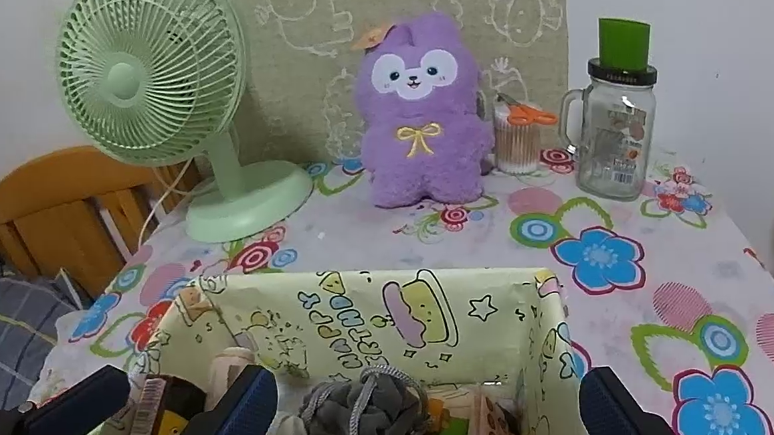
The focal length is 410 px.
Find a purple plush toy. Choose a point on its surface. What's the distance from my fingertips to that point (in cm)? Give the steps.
Where the fingertips would meet: at (430, 371), depth ≈ 12.9 cm
Purple plush toy: at (424, 144), depth ≈ 39.2 cm
Forward = object depth - fingertip depth = 39.2 - 12.9 = 26.3 cm
Right of the fingertips ≈ -0.4 cm
Down from the fingertips ≈ -14.9 cm
Total distance = √(forward² + right² + down²) = √(26.3² + (-0.4)² + (-14.9)²) = 30.2 cm
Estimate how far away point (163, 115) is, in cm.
29.3
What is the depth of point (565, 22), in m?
0.417
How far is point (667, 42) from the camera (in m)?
0.408
